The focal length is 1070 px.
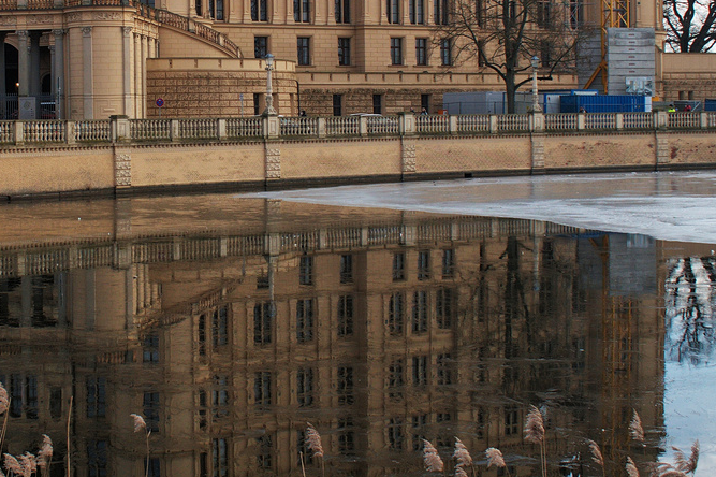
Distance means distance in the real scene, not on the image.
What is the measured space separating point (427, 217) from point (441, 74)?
34.6 meters

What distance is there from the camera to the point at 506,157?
46.3m

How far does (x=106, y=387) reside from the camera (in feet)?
38.9

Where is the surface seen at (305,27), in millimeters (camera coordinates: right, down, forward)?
(-2952, -11868, 59479)

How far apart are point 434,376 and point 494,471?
3028mm

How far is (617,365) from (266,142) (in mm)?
27696

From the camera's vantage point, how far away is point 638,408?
440 inches

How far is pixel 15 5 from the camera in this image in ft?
143

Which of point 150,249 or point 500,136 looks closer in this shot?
point 150,249

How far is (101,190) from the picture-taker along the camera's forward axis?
117 feet

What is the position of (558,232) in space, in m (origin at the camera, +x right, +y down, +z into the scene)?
(4.61, -0.20, 25.98)

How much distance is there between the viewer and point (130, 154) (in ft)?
120

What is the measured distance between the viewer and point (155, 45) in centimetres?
4765

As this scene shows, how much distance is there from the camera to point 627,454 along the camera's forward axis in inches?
381

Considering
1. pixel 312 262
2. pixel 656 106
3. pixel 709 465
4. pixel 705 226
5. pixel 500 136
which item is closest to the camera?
pixel 709 465

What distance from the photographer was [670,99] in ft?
212

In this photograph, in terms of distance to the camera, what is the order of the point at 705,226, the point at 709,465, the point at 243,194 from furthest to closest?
the point at 243,194
the point at 705,226
the point at 709,465

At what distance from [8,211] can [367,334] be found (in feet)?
64.8

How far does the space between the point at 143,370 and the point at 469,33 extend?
160 feet

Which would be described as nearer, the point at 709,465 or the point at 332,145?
the point at 709,465

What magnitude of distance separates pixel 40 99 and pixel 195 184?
12.4 metres

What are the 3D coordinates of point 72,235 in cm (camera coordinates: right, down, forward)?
(-691, -5, 2538)
